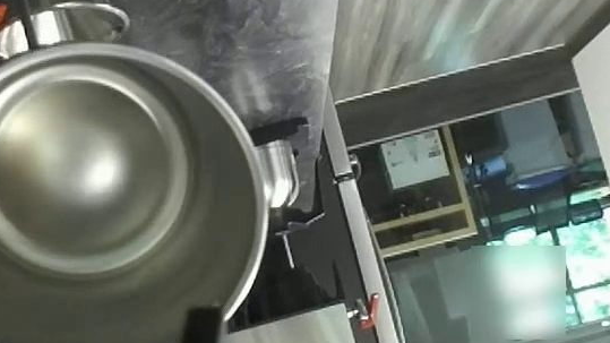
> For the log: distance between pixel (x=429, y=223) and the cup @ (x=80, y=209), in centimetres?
~551.2 centimetres
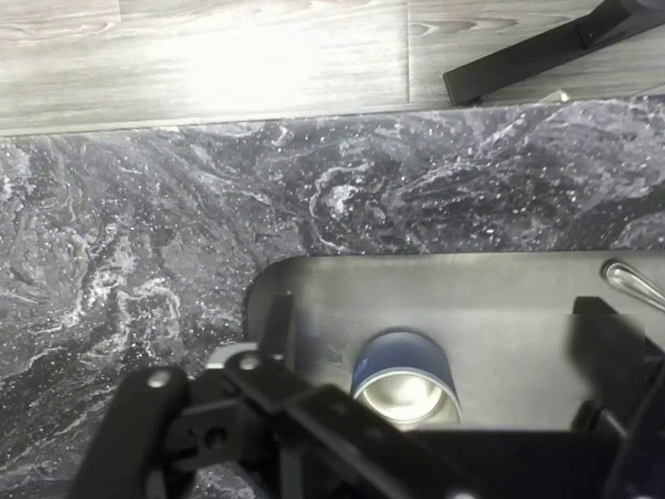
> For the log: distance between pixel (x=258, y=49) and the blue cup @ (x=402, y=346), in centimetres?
~82.2 centimetres
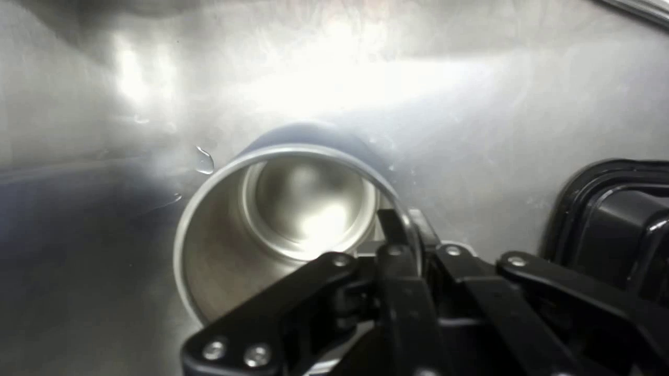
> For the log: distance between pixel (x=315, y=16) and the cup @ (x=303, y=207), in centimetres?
~11.4 centimetres
